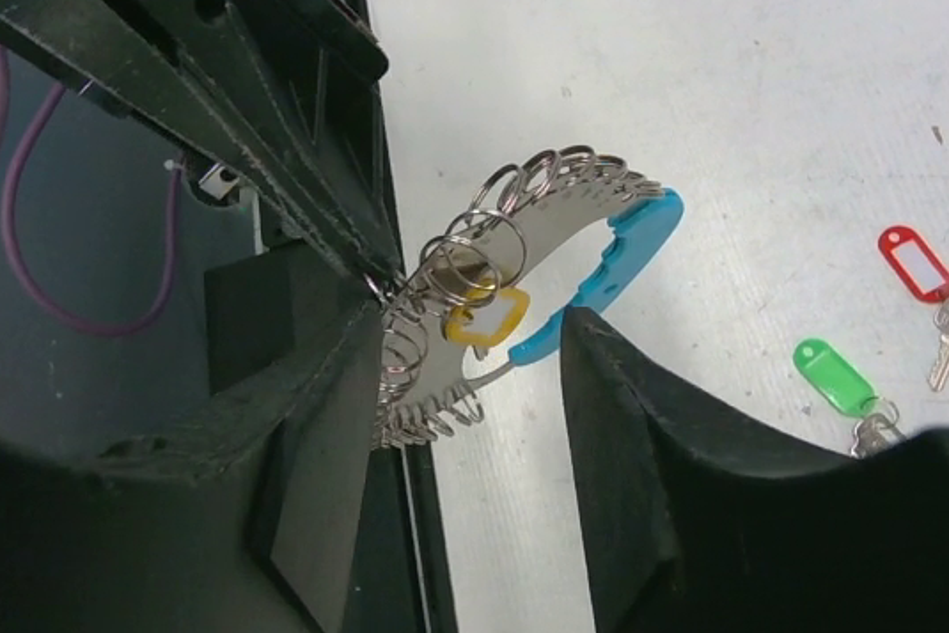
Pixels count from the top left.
Operator: If the red-tagged key at (926,279) were moved to exactly where the short blue segment is, would it look smaller in the photo?
Robot: no
Operator: Which direction, left or right in the image, do you nudge the short blue segment to move it nearer the red-tagged key at (926,279)?
Robot: right
Operator: Suppose a light puff of air blows the red-tagged key at (926,279) slightly toward the camera's right. Do the red-tagged key at (926,279) and the short blue segment end up further apart or closer together?
Robot: further apart
Operator: Using a heat-style depth colormap where near is light and far is dark, would the short blue segment or the red-tagged key at (926,279) be the lighter patch? Answer the red-tagged key at (926,279) or the short blue segment.
Robot: the short blue segment
